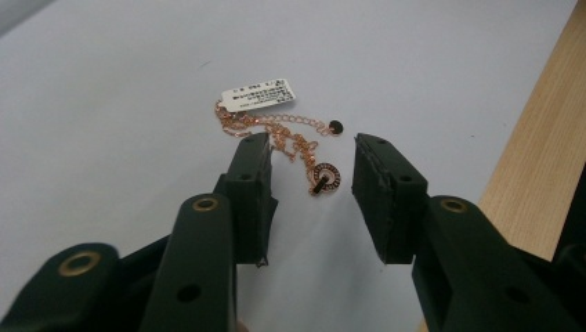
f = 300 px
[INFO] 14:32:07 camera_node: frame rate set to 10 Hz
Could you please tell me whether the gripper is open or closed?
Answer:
It is open.
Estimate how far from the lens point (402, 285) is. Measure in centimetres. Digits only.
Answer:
11.8
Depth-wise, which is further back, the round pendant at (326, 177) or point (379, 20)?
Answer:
point (379, 20)
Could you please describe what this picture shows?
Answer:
A dark two-fingered gripper is positioned near a rose-gold chain necklace with a small white tag, lying on a pale surface with a wood-toned strip at the right.
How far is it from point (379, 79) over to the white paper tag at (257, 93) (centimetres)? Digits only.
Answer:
6.3
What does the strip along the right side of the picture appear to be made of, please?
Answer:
Wood, or a wood-look material
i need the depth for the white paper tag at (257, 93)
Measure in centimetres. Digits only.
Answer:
13.6
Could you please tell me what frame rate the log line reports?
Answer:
The log line reports a frame rate of 10 Hz.
